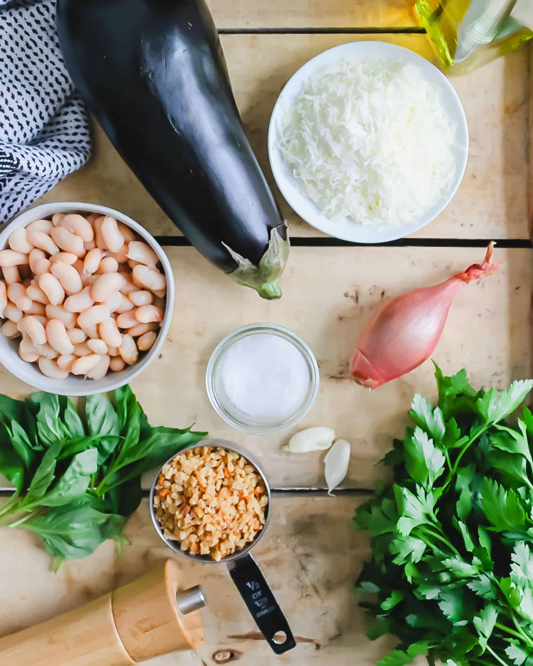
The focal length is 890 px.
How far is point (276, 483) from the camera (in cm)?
55.2
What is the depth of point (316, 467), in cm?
55.1
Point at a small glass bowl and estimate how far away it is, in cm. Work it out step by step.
Pixel: (232, 409)
Opposite edges: (213, 406), (312, 352)
Apparent span = √((312 - 213)² + (406 - 352)²) = 113 px
True span ≈ 6.9 cm
Distance = focal length · true span / apparent span = 890 · 6.9 / 113 = 54.3 cm
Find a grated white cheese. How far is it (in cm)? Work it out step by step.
Pixel: (370, 142)
Opposite edges: (298, 96), (445, 189)
Apparent span = √((445 - 298)² + (189 - 96)²) = 174 px
True span ≈ 10.0 cm
Distance = focal length · true span / apparent span = 890 · 10.0 / 174 = 51.1 cm
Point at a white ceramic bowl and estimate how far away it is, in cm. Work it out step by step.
Pixel: (296, 189)
Opposite edges: (318, 229), (408, 49)
Apparent span = √((408 - 318)² + (229 - 49)²) = 201 px
True span ≈ 11.8 cm
Distance = focal length · true span / apparent span = 890 · 11.8 / 201 = 52.2 cm
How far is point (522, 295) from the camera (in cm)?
55.4
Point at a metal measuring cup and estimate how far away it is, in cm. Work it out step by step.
Pixel: (242, 563)
Opposite edges: (190, 447), (282, 653)
Apparent span = √((282 - 190)² + (653 - 447)²) = 226 px
True span ≈ 13.2 cm
Distance = focal length · true span / apparent span = 890 · 13.2 / 226 = 52.0 cm
